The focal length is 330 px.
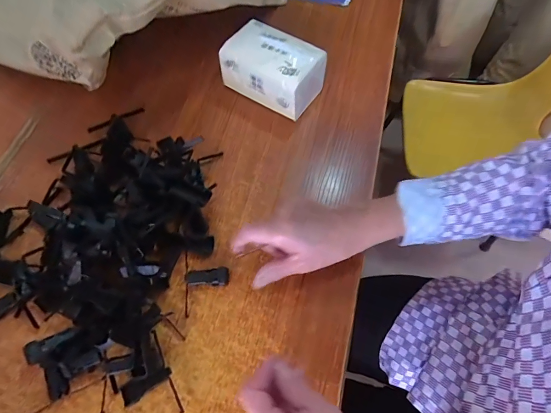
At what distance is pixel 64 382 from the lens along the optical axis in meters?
0.335

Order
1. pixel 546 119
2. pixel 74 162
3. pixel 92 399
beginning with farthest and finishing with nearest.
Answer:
1. pixel 546 119
2. pixel 74 162
3. pixel 92 399

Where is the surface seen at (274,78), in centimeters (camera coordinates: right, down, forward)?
(-0.1, -17.5, 45.2)

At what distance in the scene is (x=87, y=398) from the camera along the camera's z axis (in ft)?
1.108

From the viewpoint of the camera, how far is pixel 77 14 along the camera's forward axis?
0.359 meters

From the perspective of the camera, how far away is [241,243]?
36.2 centimetres

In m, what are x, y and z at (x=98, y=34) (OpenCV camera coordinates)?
(-0.200, -0.194, 0.374)

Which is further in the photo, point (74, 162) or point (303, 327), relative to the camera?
point (74, 162)

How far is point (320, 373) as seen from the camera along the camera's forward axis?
1.137 ft

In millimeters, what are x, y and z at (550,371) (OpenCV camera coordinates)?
(204, 123, 246)

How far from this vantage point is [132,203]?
383 millimetres

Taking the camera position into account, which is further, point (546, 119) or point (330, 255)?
point (546, 119)

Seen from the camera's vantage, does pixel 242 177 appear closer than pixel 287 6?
Yes

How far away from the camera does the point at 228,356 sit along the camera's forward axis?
0.356 metres

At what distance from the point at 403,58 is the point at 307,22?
0.602m

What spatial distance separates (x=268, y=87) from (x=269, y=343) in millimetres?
335

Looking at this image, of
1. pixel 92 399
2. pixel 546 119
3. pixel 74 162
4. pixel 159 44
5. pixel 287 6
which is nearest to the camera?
pixel 92 399

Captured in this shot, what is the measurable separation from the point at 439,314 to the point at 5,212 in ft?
1.889

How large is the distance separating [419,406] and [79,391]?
36.8cm

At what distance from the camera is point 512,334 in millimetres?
338

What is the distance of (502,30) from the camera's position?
3.419 feet

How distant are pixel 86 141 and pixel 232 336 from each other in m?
0.344

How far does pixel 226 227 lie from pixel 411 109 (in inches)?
31.24
